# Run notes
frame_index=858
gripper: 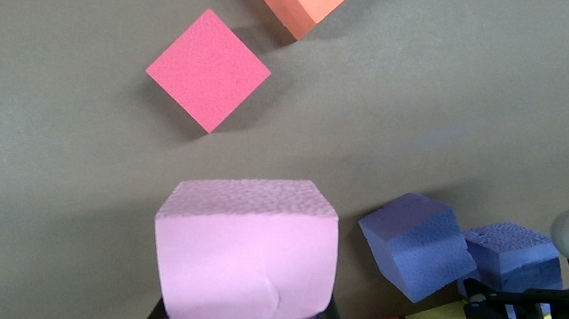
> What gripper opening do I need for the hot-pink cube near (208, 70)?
About 59 mm.
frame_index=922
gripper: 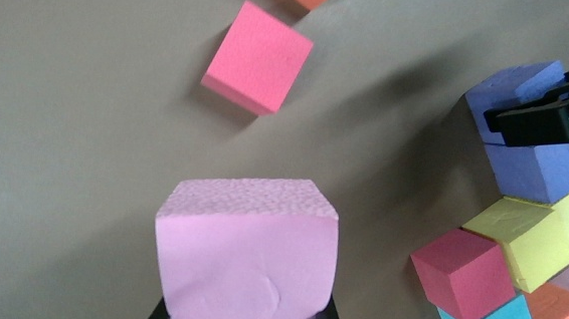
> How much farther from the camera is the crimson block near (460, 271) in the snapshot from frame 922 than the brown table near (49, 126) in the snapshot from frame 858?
48 mm.
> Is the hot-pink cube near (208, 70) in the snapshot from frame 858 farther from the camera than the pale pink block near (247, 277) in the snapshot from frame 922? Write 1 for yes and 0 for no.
1
